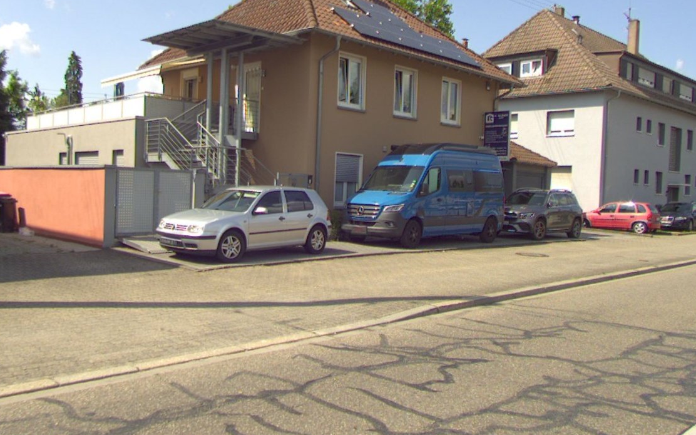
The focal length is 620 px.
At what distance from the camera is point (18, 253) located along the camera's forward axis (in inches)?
450

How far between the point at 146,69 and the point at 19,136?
8672 millimetres

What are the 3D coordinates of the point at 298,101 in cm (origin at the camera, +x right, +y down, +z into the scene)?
(-145, -321, 1769)

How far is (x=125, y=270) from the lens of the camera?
10305mm

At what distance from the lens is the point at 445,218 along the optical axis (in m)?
17.3

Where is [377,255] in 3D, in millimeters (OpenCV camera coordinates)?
(632, 807, 14348)

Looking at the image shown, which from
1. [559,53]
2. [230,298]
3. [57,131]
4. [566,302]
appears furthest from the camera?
[559,53]

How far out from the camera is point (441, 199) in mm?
17194

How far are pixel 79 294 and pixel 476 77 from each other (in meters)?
18.9

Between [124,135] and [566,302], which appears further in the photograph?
[124,135]

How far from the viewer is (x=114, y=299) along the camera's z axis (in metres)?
7.79

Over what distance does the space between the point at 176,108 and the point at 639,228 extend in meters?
21.7

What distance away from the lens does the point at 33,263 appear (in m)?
10.4

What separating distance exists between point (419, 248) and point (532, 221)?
628 centimetres

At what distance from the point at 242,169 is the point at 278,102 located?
8.19 ft

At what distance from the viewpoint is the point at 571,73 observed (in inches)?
1335

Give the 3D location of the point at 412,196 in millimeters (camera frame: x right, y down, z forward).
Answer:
(1572, -508, 16232)

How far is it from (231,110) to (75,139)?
17.7 ft

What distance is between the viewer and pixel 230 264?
1135cm

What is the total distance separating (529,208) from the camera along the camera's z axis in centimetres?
2111

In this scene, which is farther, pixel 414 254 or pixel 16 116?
pixel 16 116

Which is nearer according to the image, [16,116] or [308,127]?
[308,127]

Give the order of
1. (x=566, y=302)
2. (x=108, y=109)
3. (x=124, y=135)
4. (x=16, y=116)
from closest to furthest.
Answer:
1. (x=566, y=302)
2. (x=124, y=135)
3. (x=108, y=109)
4. (x=16, y=116)
